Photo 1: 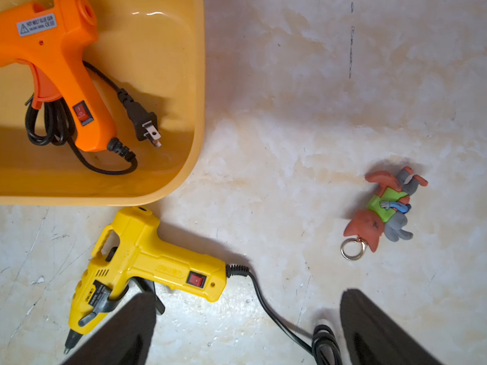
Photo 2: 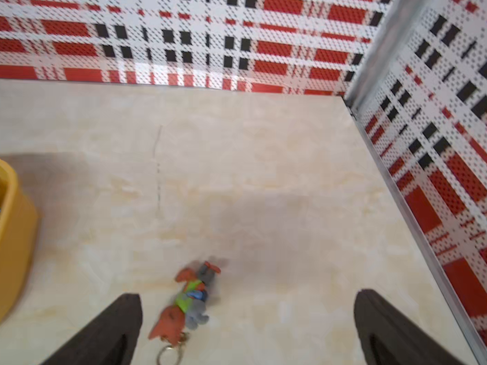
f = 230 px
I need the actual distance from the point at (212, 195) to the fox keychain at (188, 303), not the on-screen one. about 0.136 m
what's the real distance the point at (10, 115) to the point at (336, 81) about 0.595 m
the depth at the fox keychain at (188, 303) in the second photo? about 0.230 m
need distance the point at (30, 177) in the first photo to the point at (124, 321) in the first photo about 0.213 m
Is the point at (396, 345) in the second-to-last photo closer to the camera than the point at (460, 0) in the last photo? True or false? true
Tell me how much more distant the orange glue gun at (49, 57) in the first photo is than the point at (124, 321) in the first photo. about 0.092 m
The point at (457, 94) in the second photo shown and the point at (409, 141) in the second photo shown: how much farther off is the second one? about 0.080 m
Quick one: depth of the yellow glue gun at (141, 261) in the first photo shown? about 0.202 m
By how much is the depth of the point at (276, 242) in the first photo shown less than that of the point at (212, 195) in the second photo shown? 0.100 m
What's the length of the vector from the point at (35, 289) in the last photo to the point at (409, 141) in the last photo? about 0.566 m
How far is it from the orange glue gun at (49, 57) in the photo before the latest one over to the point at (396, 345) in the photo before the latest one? about 0.251 m
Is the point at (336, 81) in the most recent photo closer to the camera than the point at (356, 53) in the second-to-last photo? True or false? false
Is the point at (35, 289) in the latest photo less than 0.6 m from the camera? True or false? true
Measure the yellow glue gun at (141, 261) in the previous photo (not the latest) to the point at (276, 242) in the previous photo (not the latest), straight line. about 0.124 m
